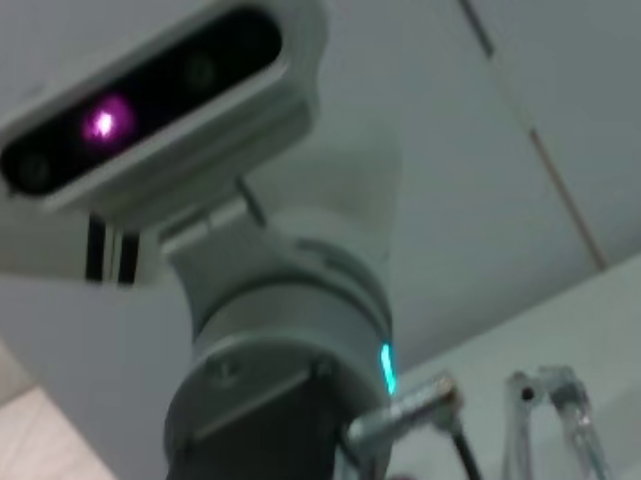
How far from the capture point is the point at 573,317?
654 mm

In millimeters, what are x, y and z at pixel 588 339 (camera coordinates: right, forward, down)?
(156, 622, 58)

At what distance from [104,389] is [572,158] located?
34.4cm

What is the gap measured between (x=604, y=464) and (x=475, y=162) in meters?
0.24

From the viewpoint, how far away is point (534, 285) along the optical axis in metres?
0.70

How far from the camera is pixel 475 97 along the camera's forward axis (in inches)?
25.89

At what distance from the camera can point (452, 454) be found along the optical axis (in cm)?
58.7

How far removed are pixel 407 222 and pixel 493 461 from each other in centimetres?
18.6

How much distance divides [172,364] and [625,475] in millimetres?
341

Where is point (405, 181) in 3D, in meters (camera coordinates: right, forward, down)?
(0.053, 0.679, -0.037)

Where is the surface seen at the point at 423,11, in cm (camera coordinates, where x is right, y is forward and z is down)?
(6.0, 63.8, -13.4)

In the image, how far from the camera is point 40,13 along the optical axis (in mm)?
642

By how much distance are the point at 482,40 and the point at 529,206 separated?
0.11 m

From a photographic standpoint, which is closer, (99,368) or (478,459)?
(478,459)

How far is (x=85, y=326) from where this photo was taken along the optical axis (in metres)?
0.72

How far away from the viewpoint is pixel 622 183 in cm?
67.8

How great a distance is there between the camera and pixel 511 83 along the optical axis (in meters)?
0.65

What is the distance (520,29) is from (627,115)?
0.09 metres

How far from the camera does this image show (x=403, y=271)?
703 mm
